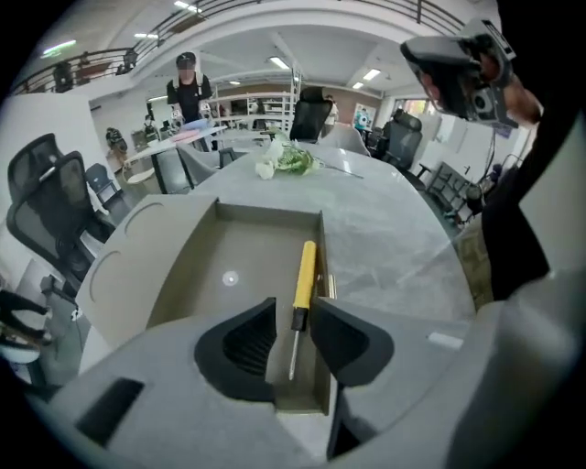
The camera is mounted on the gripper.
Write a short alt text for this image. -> Gripper over an open tray on an office table
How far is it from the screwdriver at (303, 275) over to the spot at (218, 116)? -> 427.5 centimeters
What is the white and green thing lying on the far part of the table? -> A bunch of flowers
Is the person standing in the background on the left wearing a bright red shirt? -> No, the person standing there is wearing a dark top.
